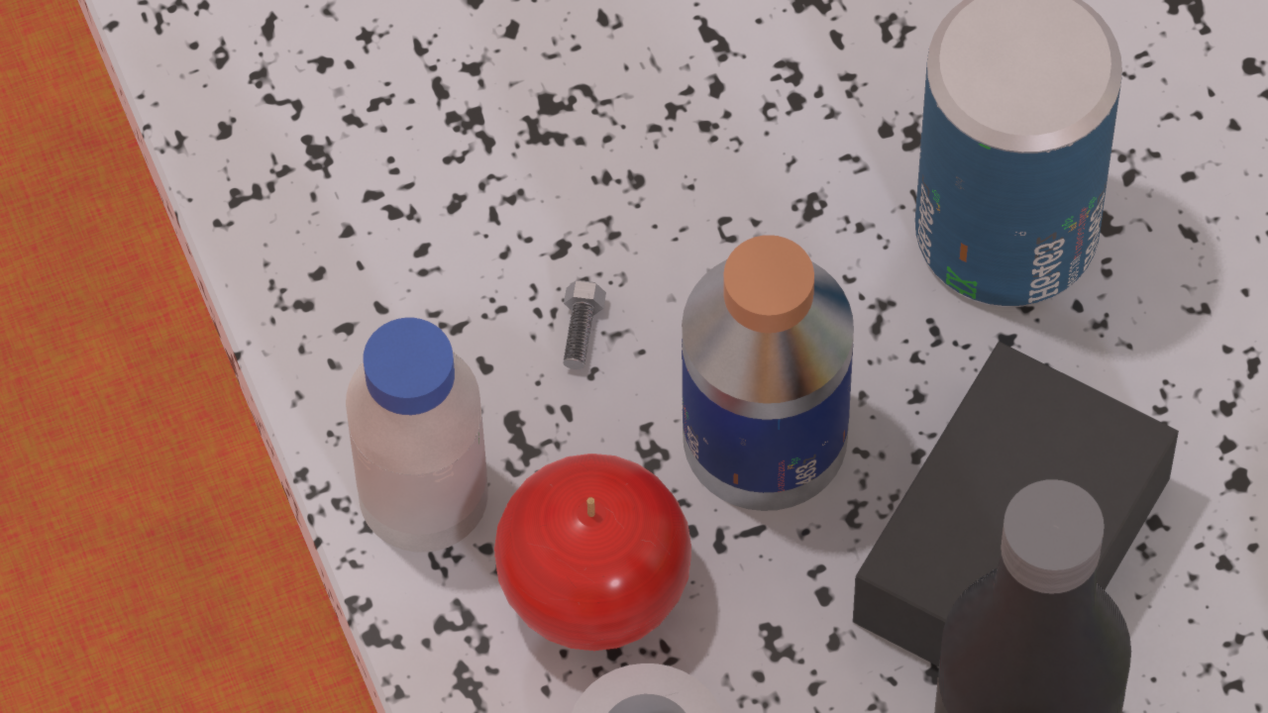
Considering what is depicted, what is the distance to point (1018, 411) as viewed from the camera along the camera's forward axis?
180.1 cm

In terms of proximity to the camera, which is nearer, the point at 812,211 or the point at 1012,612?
the point at 1012,612

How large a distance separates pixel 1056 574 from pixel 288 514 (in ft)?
3.829

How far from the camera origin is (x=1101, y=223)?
6.089 ft

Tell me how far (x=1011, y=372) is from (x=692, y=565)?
0.129 metres

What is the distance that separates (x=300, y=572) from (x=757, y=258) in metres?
0.978

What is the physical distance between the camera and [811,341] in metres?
1.747

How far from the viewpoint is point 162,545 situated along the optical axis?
2.687 m

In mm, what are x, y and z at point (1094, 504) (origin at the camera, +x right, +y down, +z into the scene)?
(138, 45, 1574)

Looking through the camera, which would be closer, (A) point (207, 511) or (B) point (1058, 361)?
(B) point (1058, 361)

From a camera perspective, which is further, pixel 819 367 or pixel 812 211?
pixel 812 211

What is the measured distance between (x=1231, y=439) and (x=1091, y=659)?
0.234m

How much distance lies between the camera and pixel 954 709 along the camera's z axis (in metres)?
1.659

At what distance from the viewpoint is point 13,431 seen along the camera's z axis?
106.98 inches

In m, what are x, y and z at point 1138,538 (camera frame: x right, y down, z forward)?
(0.176, 0.063, 1.823)

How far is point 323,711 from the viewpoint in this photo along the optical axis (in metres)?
2.644

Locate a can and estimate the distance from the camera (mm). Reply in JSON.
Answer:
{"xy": [1015, 147], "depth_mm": 1757}

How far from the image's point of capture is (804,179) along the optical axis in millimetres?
1888
